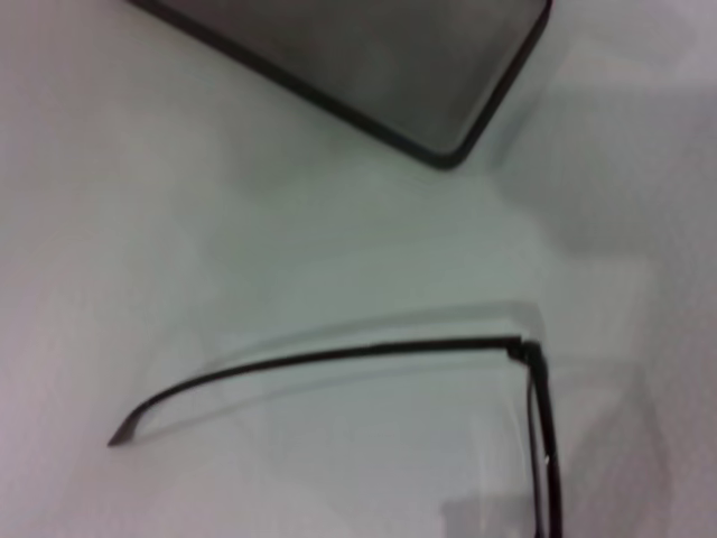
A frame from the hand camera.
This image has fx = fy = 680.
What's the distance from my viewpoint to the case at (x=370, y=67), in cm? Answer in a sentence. In this image, the depth of the case at (x=370, y=67) is roughly 22.6 cm.
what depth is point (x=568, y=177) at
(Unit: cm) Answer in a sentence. Seen from the camera, point (x=568, y=177) lies at a depth of 21.4 cm.
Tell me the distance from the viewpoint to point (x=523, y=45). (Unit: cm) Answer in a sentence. In camera coordinates, point (x=523, y=45) has a depth of 22.3 cm.
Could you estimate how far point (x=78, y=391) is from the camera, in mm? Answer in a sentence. Point (x=78, y=391) lies at roughly 225 mm from the camera.
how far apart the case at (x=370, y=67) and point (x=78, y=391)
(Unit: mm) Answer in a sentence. Going straight from the case at (x=370, y=67) to point (x=78, y=391) covers 144 mm.
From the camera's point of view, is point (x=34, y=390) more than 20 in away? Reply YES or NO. NO
